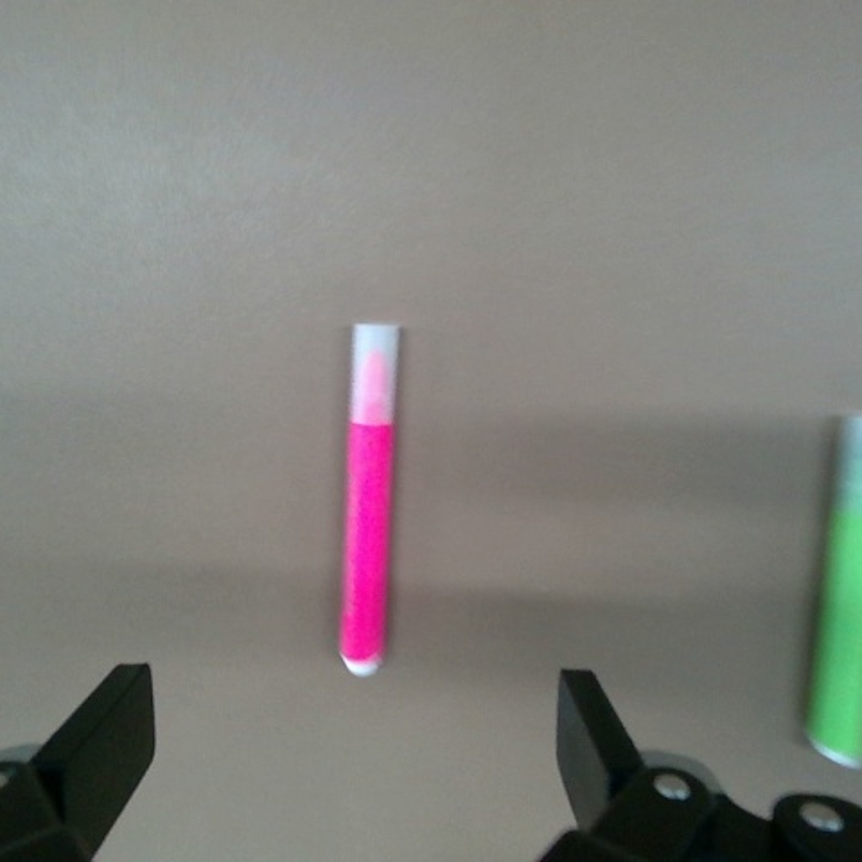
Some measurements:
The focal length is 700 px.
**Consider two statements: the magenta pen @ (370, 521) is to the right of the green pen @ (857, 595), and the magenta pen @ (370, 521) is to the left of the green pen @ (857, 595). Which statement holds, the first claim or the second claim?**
the second claim

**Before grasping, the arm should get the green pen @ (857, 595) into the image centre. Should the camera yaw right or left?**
right

